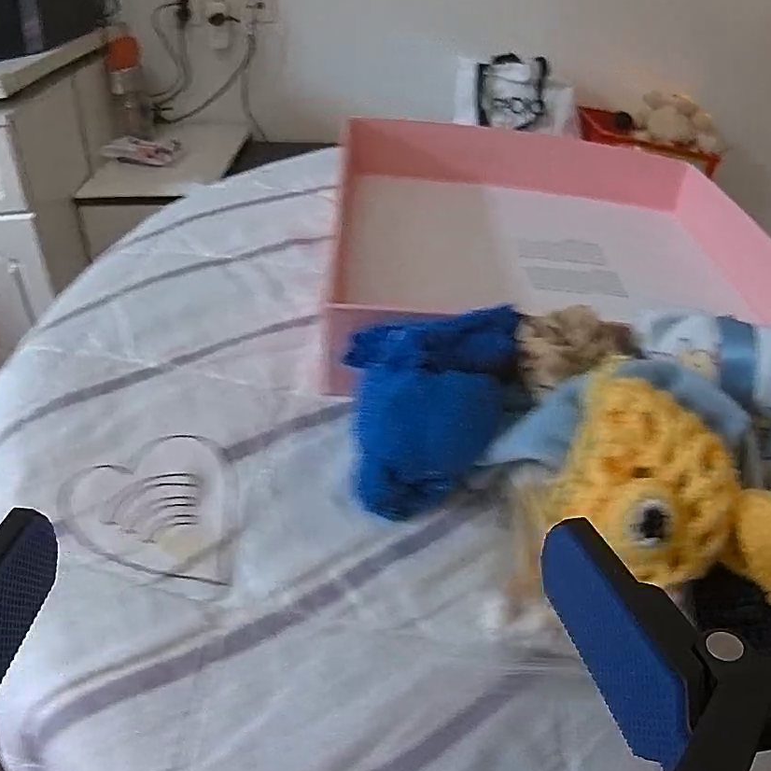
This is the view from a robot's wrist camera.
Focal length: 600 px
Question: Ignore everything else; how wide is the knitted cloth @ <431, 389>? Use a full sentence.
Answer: The knitted cloth @ <431, 389> has a width of 5cm.

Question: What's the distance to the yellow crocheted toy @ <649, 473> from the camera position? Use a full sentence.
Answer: The yellow crocheted toy @ <649, 473> has a depth from the camera of 15cm.

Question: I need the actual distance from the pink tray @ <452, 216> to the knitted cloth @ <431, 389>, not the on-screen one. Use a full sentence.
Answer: The Euclidean distance from the pink tray @ <452, 216> to the knitted cloth @ <431, 389> measures 22cm.

